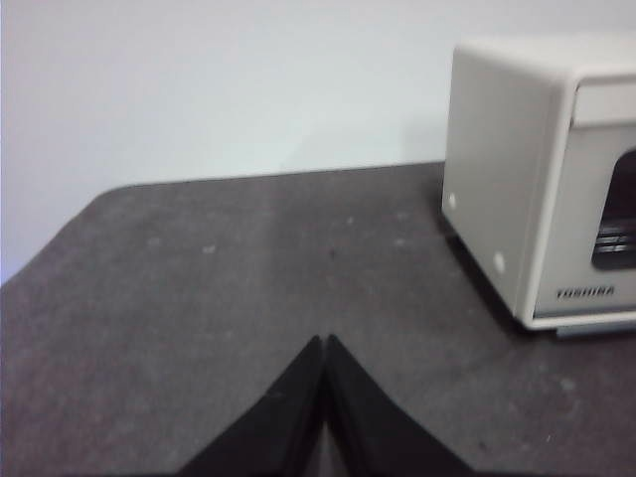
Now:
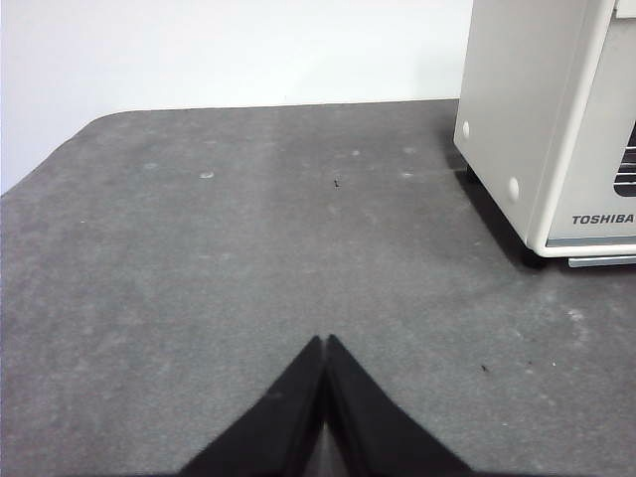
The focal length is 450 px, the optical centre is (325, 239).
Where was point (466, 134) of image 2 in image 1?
[453, 206]
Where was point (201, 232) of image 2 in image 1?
[204, 309]
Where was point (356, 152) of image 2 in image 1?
[350, 220]
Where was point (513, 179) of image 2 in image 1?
[498, 254]
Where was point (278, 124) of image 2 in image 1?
[275, 193]
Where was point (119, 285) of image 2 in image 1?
[126, 370]
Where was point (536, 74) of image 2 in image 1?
[510, 161]
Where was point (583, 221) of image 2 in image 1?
[567, 294]
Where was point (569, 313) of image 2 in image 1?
[561, 383]
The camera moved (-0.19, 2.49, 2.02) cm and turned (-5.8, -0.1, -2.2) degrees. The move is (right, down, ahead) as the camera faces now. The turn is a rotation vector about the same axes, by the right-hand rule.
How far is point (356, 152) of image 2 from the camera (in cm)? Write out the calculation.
Match in image 1: (350, 220)
Lens distortion: small
Corrected for the turn = (350, 220) rotated by (5.8, 0.1, 2.2) degrees = (353, 175)
Parallax in y = 175 - 152 = 23 px
Pixels from centre = 175 - 239 = -64 px
Depth = (focal length × move down - pixels from centre × move ahead) / parallax = (450 × 2.49 - (-64) × 2.02) / 23 = (1120.5 - (-129.28)) / 23 = 1249.78 / 23 = 54.3 cm
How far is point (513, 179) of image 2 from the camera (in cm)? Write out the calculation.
Match in image 1: (498, 254)
Lens distortion: small
Corrected for the turn = (498, 254) rotated by (5.8, 0.1, 2.2) degrees = (499, 215)
Parallax in y = 215 - 179 = 36 px
Pixels from centre = 215 - 239 = -24 px
Depth = (focal length × move down - pixels from centre × move ahead) / parallax = (450 × 2.49 - (-24) × 2.02) / 36 = (1120.5 - (-48.48)) / 36 = 1168.98 / 36 = 32.5 cm
